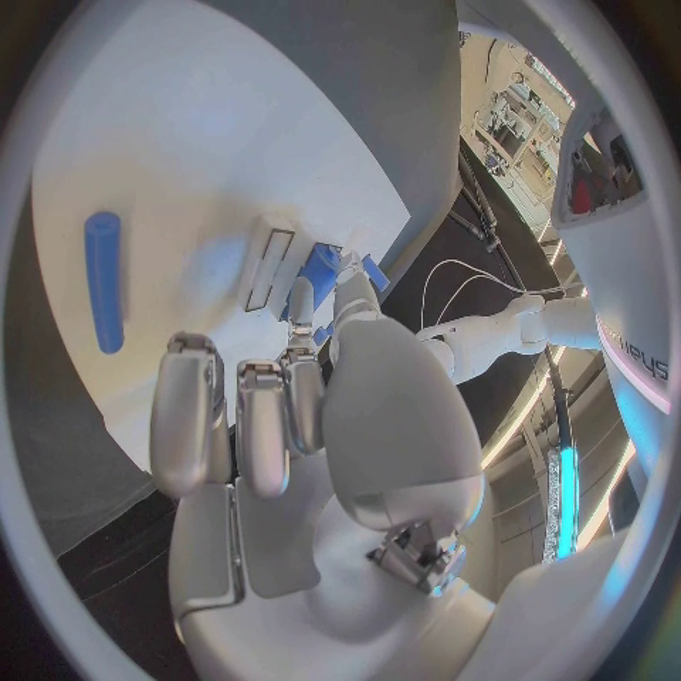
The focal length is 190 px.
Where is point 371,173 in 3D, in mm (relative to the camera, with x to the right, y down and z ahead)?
(33, -115, 141)

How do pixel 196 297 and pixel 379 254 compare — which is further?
pixel 379 254

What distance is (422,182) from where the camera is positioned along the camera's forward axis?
228mm

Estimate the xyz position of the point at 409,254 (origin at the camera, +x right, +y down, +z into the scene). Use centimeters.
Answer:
(21.8, -19.5, 50.5)

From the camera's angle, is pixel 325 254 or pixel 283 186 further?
pixel 325 254

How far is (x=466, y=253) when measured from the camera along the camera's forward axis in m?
0.570

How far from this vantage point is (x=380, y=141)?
0.392 ft

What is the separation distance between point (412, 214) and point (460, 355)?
23.4 cm

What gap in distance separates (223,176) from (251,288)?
0.062 metres

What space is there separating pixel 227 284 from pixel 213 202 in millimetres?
49

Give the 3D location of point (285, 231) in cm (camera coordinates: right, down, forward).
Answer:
(-2.9, -5.1, 10.6)

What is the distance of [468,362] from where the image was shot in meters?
0.331

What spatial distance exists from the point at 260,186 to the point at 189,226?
1.55 inches

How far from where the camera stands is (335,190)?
0.127 meters

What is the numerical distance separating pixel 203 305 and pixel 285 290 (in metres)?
0.061

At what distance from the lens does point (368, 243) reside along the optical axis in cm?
23.3

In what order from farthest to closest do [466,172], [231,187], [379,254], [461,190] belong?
[461,190], [466,172], [379,254], [231,187]

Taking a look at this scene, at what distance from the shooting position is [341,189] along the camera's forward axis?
131 mm

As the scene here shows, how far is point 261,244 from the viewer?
103 millimetres

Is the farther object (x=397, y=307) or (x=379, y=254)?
(x=397, y=307)

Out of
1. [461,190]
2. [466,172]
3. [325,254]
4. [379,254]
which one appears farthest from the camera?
[461,190]

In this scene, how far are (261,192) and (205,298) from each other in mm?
62

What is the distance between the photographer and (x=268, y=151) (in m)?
0.073
